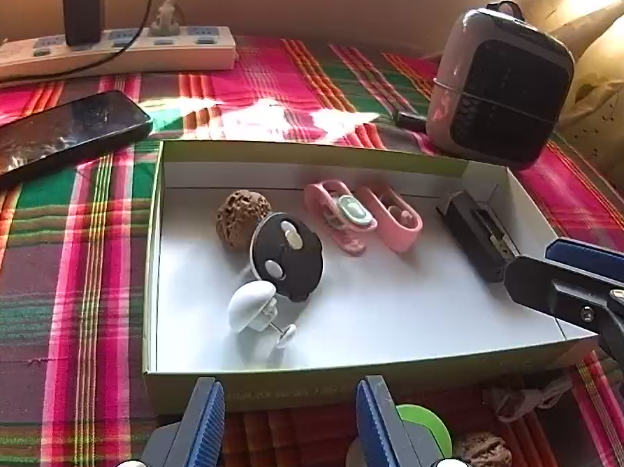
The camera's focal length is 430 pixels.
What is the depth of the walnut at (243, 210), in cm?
21.5
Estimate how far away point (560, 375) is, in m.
0.210
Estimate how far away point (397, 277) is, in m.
0.236
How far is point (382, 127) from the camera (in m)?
0.350
